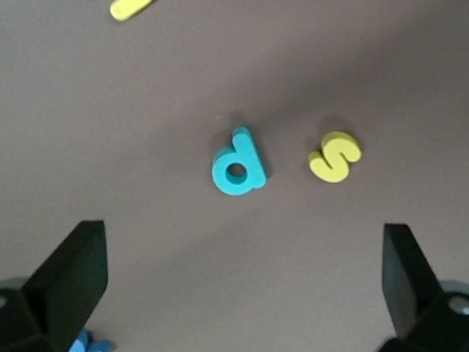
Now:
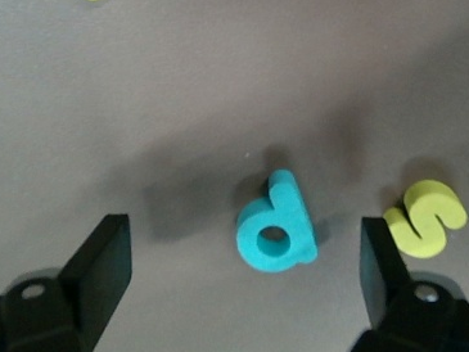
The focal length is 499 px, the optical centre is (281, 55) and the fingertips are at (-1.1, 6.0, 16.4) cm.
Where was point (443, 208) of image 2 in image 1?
[345, 148]
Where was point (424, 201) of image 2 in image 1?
[333, 143]
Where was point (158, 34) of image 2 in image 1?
[160, 40]
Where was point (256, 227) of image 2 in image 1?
[224, 164]
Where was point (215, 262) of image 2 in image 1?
[196, 188]
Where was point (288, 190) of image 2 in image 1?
[245, 139]
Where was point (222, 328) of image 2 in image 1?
[203, 237]
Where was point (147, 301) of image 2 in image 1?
[149, 217]
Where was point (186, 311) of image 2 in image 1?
[177, 225]
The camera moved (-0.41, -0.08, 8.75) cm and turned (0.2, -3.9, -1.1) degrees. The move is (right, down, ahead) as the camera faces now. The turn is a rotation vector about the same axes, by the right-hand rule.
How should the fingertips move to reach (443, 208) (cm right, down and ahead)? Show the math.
Same point in image 1: (345, 148)
Lens distortion: small
Corrected for the turn = (345, 148) rotated by (-0.2, 3.9, 1.1) degrees = (378, 152)
Disparity in x = 378 - 443 = -65 px
Pixels from centre = 378 - 281 = 97 px
Depth = (focal length · move right - pixels from centre · move ahead) / disparity = (499 · (-0.41) - 97 · 8.75) / (-65) = (-204.59 - 848.75) / (-65) = -1053.34 / (-65) = 16.2 cm
Right of the camera = (x - centre x) · depth / focal length = (443 - 281) · 16.2 / 499 = 5.3 cm
Down from the camera = (y - centre y) · depth / focal length = (208 - 55) · 16.2 / 499 = 5.0 cm
Offset = (right, down, depth) - fingertips = (5.3, 5.0, 16.2) - (-1.1, 6.0, 16.4) = (6.4, -1.0, -0.2) cm
Between the fingers? no
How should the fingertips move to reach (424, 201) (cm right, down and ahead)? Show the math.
Same point in image 1: (333, 143)
Lens distortion: small
Corrected for the turn = (333, 143) rotated by (-0.2, 3.9, 1.1) degrees = (366, 147)
Disparity in x = 366 - 424 = -58 px
Pixels from centre = 366 - 281 = 85 px
Depth = (focal length · move right - pixels from centre · move ahead) / disparity = (499 · (-0.41) - 85 · 8.75) / (-58) = (-204.59 - 743.75) / (-58) = -948.34 / (-58) = 16.4 cm
Right of the camera = (x - centre x) · depth / focal length = (424 - 281) · 16.4 / 499 = 4.7 cm
Down from the camera = (y - centre y) · depth / focal length = (201 - 55) · 16.4 / 499 = 4.8 cm
Offset = (right, down, depth) - fingertips = (4.7, 4.8, 16.4) - (-1.1, 6.0, 16.4) = (5.8, -1.2, 0.0) cm
Between the fingers? no
